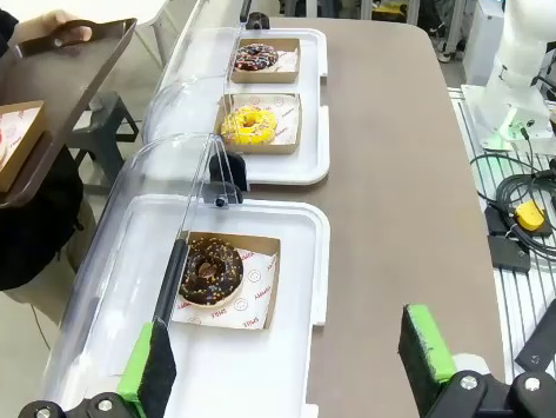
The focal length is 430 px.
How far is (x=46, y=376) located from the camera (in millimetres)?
440

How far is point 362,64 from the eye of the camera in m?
0.854

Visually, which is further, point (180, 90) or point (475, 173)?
point (475, 173)

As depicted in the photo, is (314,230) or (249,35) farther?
(249,35)

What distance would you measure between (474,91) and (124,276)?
945mm

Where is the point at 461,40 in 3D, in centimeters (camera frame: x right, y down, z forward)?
(116.0, -103.2, 236.1)

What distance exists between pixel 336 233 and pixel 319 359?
18.4cm

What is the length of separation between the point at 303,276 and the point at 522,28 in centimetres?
67.1

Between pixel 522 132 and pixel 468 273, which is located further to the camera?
pixel 522 132

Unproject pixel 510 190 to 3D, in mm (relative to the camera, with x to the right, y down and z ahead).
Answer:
(495, -36, 816)

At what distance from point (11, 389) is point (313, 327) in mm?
1363

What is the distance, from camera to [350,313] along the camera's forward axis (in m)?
0.527

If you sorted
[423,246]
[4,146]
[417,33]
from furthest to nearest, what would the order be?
[417,33]
[423,246]
[4,146]

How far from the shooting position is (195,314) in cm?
51.3

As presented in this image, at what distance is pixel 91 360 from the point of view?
0.472 metres

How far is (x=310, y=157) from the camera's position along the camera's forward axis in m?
0.674

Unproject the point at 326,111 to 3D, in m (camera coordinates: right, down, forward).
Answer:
(0.085, -0.168, 0.723)

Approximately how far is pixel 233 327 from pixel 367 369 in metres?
0.170

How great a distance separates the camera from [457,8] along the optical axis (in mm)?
2162

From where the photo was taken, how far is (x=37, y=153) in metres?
0.421

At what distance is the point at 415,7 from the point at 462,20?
31.5 cm

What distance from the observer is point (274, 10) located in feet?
8.985

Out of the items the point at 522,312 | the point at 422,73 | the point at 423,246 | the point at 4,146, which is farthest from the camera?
the point at 422,73
